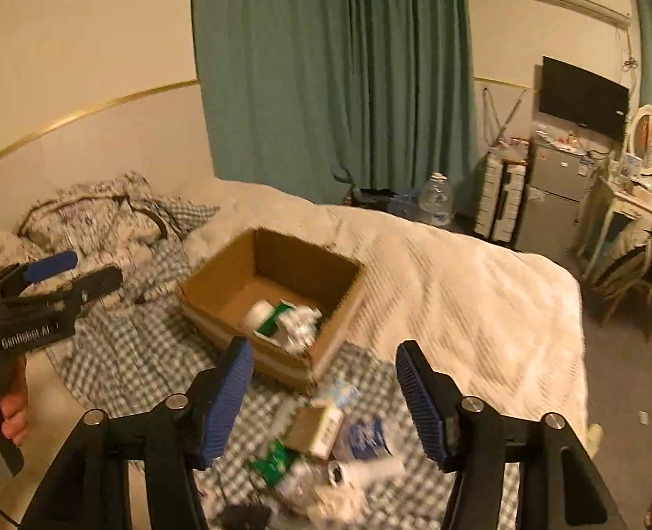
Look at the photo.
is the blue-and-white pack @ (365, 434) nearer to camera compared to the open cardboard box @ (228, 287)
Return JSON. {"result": true}
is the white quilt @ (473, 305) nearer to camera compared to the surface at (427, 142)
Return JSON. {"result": true}
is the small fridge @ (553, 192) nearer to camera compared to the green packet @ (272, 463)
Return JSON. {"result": false}
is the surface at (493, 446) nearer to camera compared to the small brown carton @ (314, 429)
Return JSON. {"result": true}
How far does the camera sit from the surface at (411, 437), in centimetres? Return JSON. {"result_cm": 37.0}
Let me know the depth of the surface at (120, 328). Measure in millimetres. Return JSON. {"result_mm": 490}
